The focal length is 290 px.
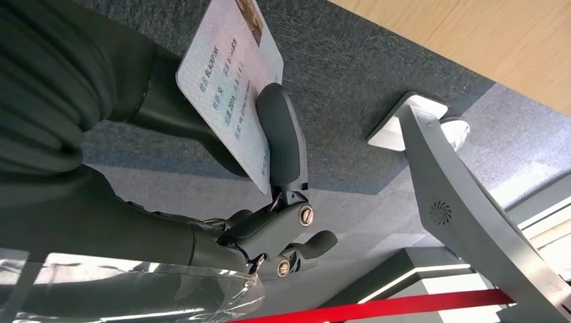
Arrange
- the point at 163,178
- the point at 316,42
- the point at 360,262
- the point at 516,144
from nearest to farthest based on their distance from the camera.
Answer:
the point at 316,42 < the point at 163,178 < the point at 516,144 < the point at 360,262

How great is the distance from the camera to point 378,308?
0.699 meters

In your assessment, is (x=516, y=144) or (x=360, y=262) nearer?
(x=516, y=144)

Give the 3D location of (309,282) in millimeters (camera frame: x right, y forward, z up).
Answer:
(258, 3088, -1256)

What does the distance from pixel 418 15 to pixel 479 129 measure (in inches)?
71.27

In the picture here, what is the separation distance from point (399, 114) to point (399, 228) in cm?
150.2

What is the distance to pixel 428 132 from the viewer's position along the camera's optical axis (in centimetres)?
126.0

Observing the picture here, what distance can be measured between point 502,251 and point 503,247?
2.1 cm

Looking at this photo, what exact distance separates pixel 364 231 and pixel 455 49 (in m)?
2.292

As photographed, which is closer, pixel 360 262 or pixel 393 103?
pixel 393 103

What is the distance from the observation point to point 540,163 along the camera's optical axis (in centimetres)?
225.9

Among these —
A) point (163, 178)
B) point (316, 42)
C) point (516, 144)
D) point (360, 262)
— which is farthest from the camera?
point (360, 262)

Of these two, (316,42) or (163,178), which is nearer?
(316,42)

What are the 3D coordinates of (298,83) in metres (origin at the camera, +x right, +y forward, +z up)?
(0.053, 1.134, 0.322)

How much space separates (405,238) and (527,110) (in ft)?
4.966

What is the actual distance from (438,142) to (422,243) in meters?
2.090

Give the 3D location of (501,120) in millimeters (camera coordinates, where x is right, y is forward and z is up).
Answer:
(1266, 1676, 261)

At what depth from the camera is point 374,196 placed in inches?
77.28

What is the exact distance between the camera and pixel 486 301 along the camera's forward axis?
0.886m

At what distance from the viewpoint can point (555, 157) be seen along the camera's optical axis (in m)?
2.253

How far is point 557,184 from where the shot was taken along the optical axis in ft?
8.633

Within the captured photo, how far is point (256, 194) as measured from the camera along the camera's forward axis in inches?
64.77

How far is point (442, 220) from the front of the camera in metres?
1.099
